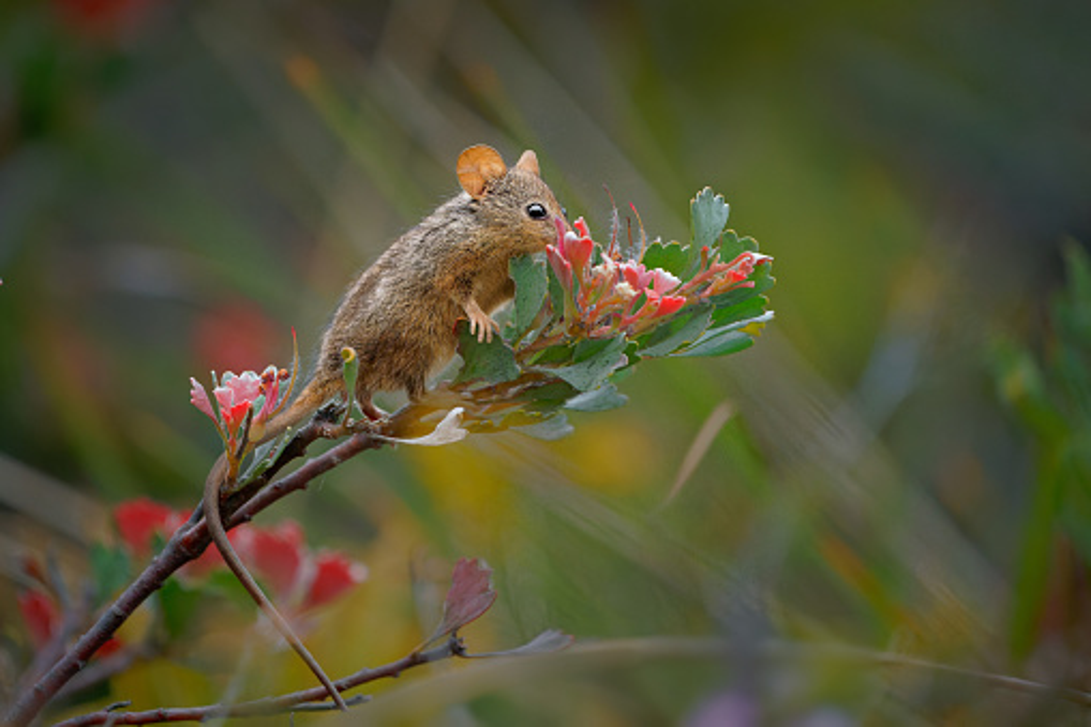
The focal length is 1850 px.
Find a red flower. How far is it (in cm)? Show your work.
Position in the image: (243, 406)
Endpoints: (217, 432), (294, 331)
Apparent span = √((294 - 217)² + (432 - 331)²) = 127 px
Physical span ≈ 3.0 cm
Depth = focal length · physical span / apparent span = 1850 · 3.0 / 127 = 43.7 cm
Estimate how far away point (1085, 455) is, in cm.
67.7
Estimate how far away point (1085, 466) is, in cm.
67.8
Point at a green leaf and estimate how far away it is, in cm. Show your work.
Position in the image: (592, 365)
Endpoints: (534, 369), (626, 344)
Apparent span = √((626 - 534)² + (369 - 344)²) = 95 px
Physical span ≈ 2.2 cm
Depth = focal length · physical span / apparent span = 1850 · 2.2 / 95 = 42.8 cm
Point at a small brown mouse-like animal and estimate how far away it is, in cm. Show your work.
Position in the image: (414, 314)
Endpoints: (230, 567), (530, 155)
Apparent span = √((530 - 230)² + (567 - 155)²) = 510 px
Physical span ≈ 14.5 cm
Depth = focal length · physical span / apparent span = 1850 · 14.5 / 510 = 52.6 cm
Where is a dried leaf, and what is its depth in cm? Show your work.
Position in the image: (534, 646)
Endpoints: (466, 657), (573, 638)
Apparent span = √((573 - 466)² + (657 - 638)²) = 109 px
Physical span ≈ 2.7 cm
Depth = focal length · physical span / apparent span = 1850 · 2.7 / 109 = 45.8 cm
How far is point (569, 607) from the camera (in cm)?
64.5
